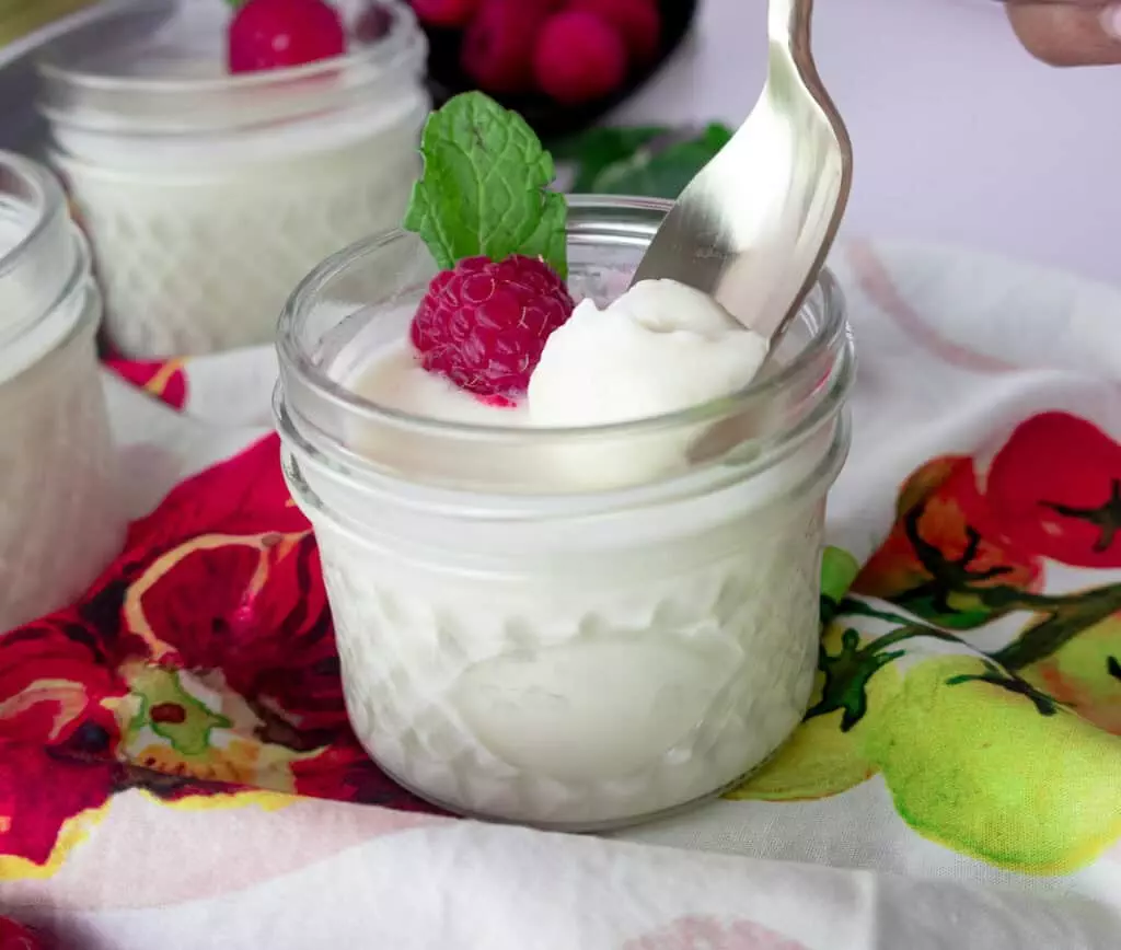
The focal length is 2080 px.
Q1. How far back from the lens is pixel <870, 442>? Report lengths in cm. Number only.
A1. 33.7

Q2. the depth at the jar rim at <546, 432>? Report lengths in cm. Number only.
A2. 23.8

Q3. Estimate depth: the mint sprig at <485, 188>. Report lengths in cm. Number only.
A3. 28.1

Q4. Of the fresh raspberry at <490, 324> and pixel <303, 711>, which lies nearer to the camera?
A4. fresh raspberry at <490, 324>

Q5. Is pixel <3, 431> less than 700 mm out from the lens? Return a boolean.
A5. true

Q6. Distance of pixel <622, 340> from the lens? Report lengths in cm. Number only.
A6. 24.5

